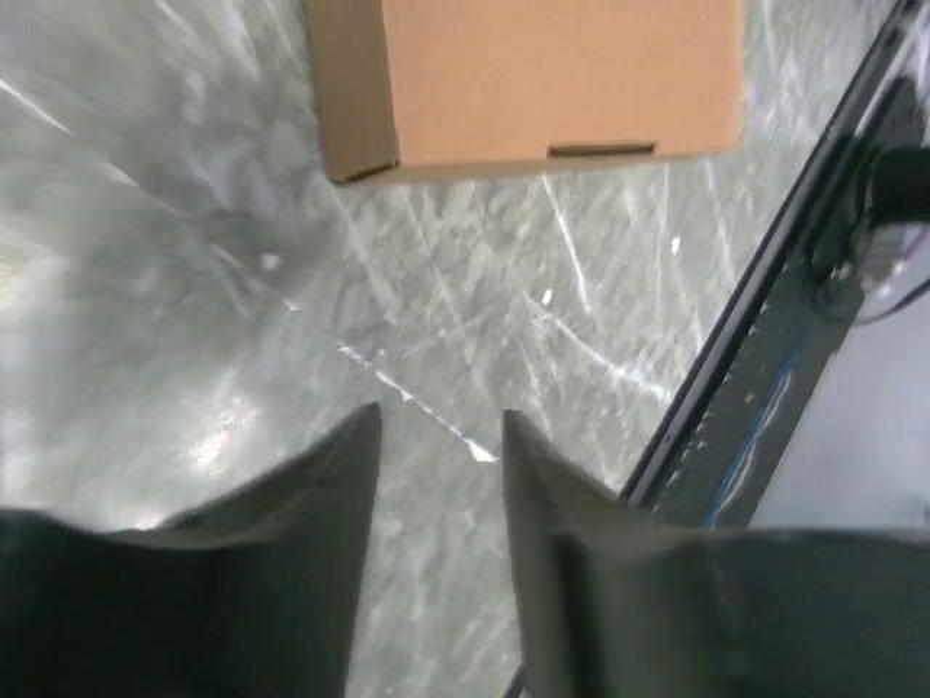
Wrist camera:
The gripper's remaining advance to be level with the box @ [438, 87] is nine centimetres.
